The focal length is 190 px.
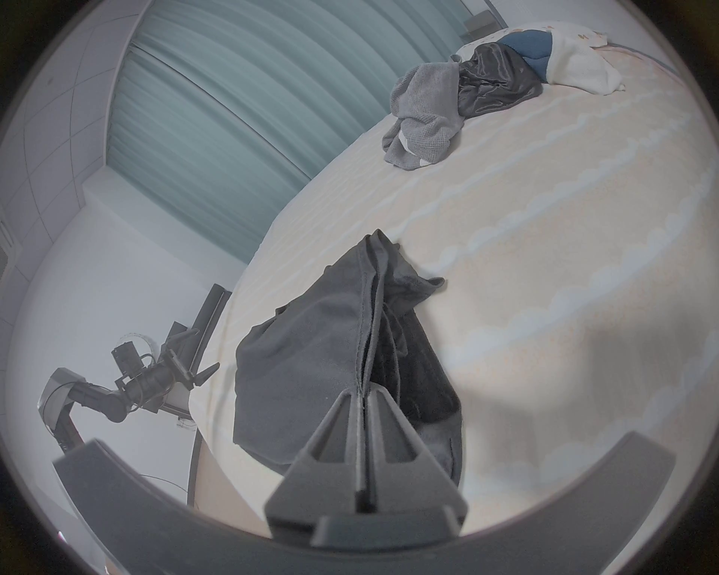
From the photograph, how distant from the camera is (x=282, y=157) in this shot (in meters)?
1.30

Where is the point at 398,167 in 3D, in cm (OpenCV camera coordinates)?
(7.0, -21.7, 31.2)

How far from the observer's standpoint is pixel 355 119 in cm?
107.0

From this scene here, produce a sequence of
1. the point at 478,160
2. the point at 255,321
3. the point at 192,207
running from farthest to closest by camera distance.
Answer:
1. the point at 192,207
2. the point at 255,321
3. the point at 478,160

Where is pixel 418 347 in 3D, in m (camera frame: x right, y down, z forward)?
(0.039, 0.039, 0.122)

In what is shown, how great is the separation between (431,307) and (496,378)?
0.216 ft

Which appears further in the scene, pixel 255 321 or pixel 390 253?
pixel 255 321

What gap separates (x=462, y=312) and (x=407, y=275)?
0.05 m

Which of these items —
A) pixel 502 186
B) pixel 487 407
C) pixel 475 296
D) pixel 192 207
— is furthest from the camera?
pixel 192 207

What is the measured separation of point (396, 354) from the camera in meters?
0.12

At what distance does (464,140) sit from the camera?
216mm

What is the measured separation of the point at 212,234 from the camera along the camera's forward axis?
2.01 m

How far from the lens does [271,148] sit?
4.095 ft

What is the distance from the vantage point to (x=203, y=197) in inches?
62.56

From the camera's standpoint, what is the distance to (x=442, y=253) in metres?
0.16

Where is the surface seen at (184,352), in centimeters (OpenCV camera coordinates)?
(-186.9, 68.7, 158.1)

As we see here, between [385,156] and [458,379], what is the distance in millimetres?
346

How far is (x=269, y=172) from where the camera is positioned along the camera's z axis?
1407mm

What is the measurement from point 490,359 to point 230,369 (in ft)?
1.66

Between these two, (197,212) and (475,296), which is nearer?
(475,296)

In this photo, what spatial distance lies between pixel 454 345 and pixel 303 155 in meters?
1.66

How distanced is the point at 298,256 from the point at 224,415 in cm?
37.6

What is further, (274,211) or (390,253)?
(274,211)
